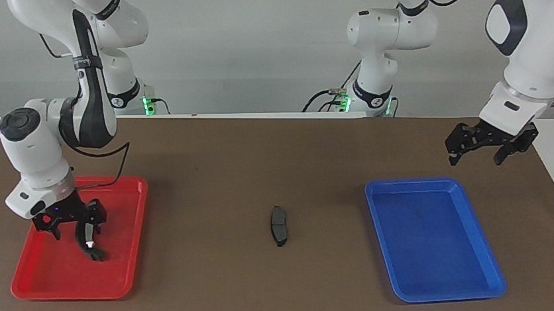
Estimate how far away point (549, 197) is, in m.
1.095
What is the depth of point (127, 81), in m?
1.247
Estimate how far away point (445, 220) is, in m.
1.040
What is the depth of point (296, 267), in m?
0.960
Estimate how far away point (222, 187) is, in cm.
109.4
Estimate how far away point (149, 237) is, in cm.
99.6
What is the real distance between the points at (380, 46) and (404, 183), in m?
0.396
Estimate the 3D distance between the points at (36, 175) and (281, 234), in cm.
55.3
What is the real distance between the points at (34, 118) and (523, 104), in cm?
80.4
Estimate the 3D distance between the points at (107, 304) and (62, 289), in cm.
11.2
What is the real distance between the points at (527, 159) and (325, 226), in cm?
65.4
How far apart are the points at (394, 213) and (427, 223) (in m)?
0.084
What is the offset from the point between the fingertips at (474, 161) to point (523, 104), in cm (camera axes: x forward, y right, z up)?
-19.4, -3.1, 7.2
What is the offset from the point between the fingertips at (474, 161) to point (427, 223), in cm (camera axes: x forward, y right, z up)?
20.6, -0.3, -14.0
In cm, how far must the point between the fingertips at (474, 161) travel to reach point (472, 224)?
26.0
